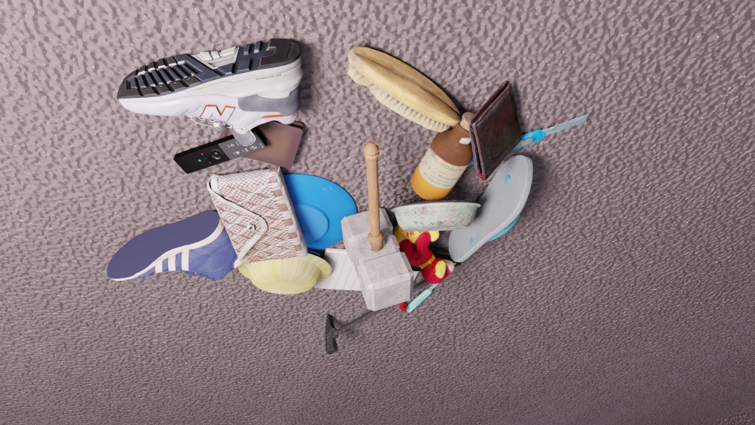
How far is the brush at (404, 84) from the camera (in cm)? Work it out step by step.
Opposite edges: (348, 52), (458, 123)
True size across the view ≈ 18.2 cm
Size in pixels = √((458 - 348)² + (123 - 52)²) = 131 px
Focal length ≈ 540 px
Depth = focal length × true size / size in pixels = 540 × 18.2 / 131 = 75.0 cm
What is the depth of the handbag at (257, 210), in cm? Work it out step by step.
Opposite edges: (241, 172), (271, 259)
True size across the view ≈ 15.6 cm
Size in pixels = √((271 - 241)² + (259 - 172)²) = 92 px
Depth = focal length × true size / size in pixels = 540 × 15.6 / 92 = 91.6 cm
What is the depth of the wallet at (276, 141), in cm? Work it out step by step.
Opposite edges: (255, 128), (301, 140)
True size across the view ≈ 7.1 cm
Size in pixels = √((301 - 255)² + (140 - 128)²) = 48 px
Depth = focal length × true size / size in pixels = 540 × 7.1 / 48 = 79.9 cm
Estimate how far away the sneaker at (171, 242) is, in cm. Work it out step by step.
Opposite edges: (110, 259), (236, 258)
True size across the view ≈ 22.9 cm
Size in pixels = √((236 - 110)² + (259 - 258)²) = 126 px
Depth = focal length × true size / size in pixels = 540 × 22.9 / 126 = 98.1 cm
